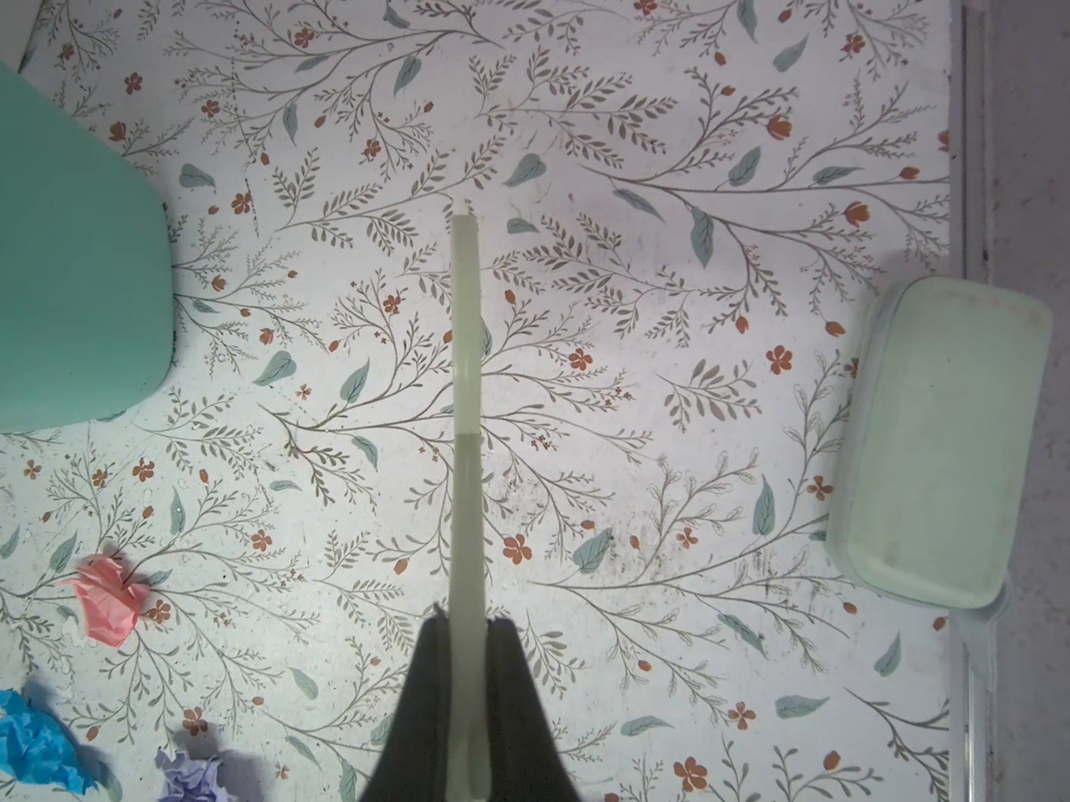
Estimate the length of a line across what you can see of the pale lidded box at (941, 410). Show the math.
True span ≈ 16.8 cm
Endpoints: (907, 601), (965, 280)
Apparent span = sqrt((965 - 907)^2 + (601 - 280)^2) = 326 px
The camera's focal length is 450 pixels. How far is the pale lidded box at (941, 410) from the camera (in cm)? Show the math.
Depth = focal length * true span / apparent span = 450 * 16.8 / 326 = 23.2 cm
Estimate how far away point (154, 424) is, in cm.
33.5
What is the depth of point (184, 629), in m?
0.318
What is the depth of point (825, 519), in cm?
28.1
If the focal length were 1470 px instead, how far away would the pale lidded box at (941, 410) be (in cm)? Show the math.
Depth = focal length * true span / apparent span = 1470 * 16.8 / 326 = 75.8 cm
